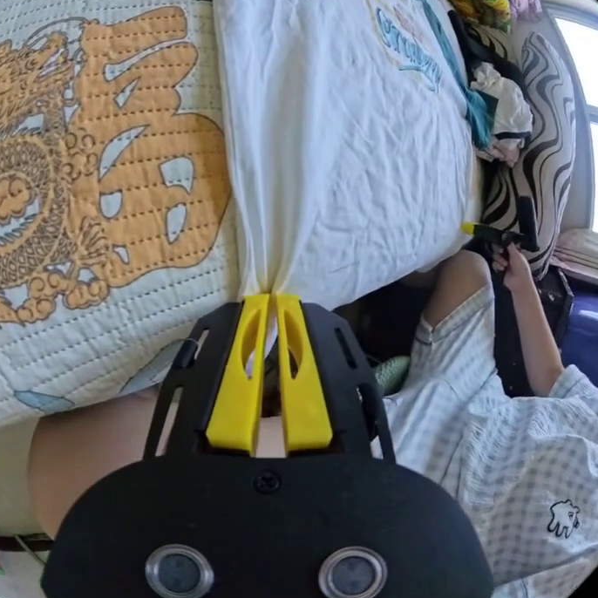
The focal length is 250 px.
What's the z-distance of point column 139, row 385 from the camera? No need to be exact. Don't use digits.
One hundred twenty-eight millimetres.
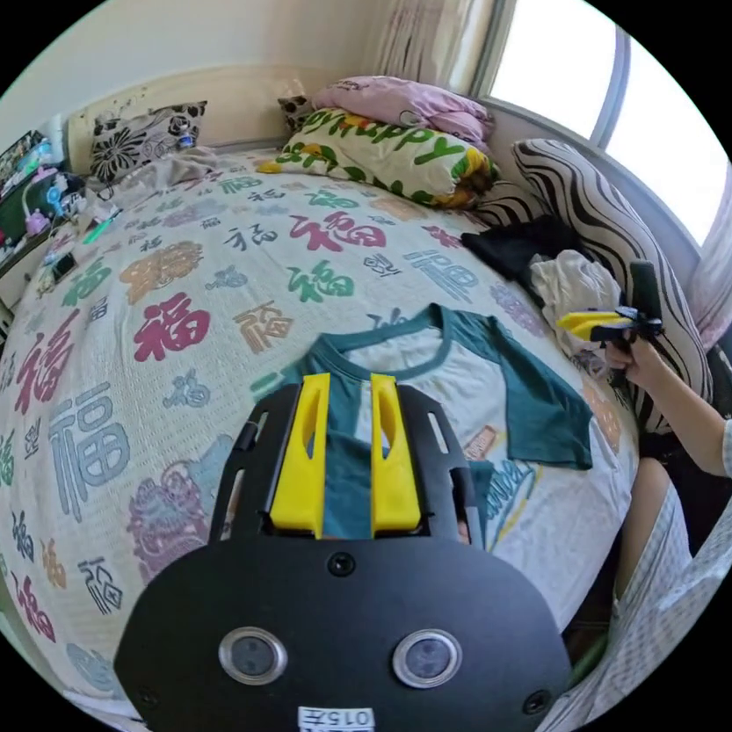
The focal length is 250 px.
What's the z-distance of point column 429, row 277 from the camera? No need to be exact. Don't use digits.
Four hundred forty millimetres.
